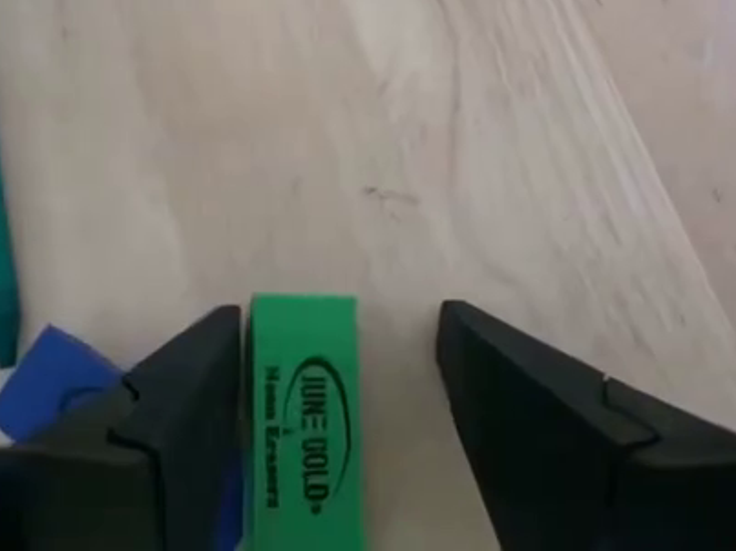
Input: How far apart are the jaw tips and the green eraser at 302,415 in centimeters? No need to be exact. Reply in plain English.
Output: It's 2 centimeters.
